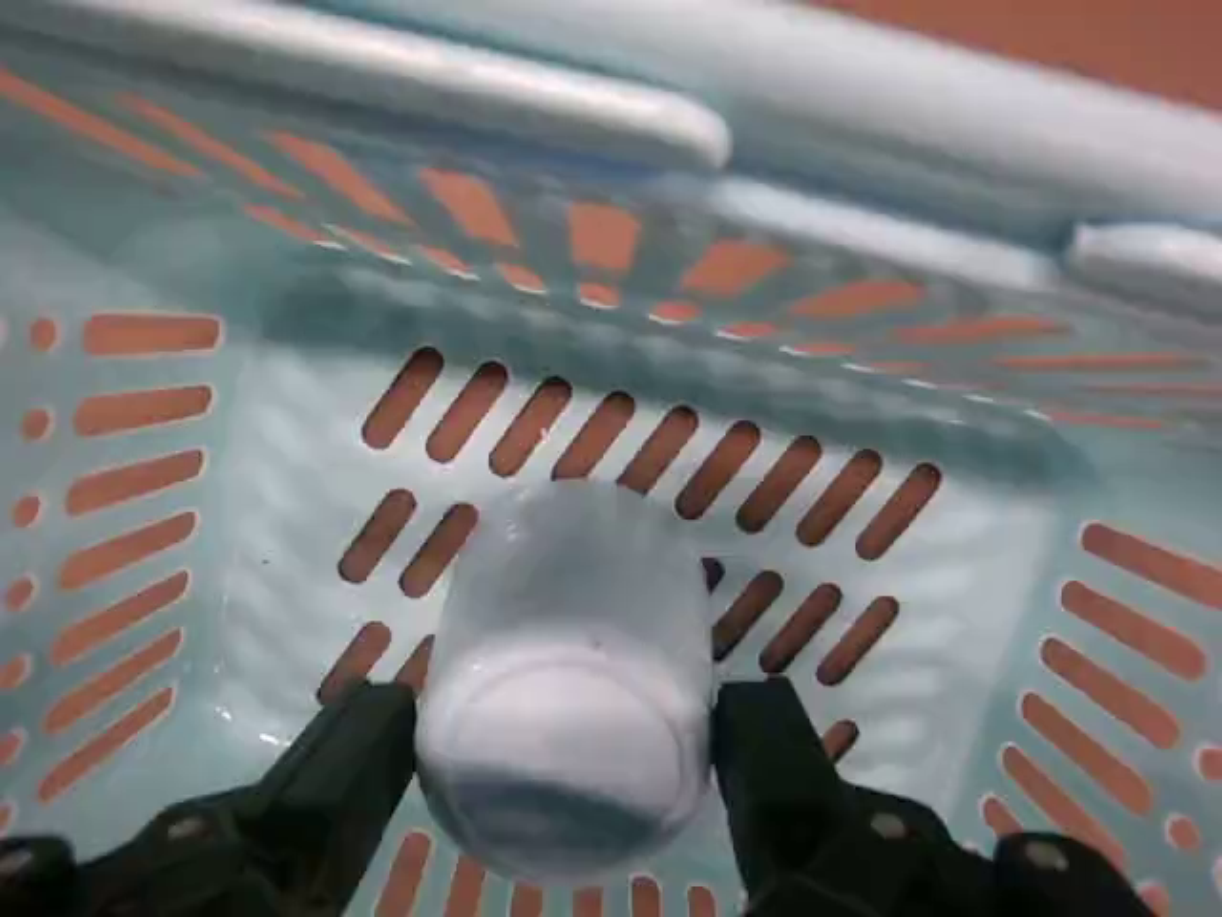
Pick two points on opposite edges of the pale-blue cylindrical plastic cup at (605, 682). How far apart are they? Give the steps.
True size ≈ 5.0 cm
Opposite edges: (430, 667), (715, 693)
Size in pixels = √((715 − 430)² + (693 − 667)²) = 286 px
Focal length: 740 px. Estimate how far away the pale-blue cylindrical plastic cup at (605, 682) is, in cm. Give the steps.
Distance from the camera = focal length × true size / size in pixels = 740 × 5.0 / 286 = 12.9 cm
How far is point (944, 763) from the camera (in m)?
0.232
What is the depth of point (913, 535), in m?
0.217
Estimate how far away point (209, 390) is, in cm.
19.1
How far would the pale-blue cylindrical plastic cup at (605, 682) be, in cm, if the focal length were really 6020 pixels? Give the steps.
Distance from the camera = focal length × true size / size in pixels = 6020 × 5.0 / 286 = 105.2 cm
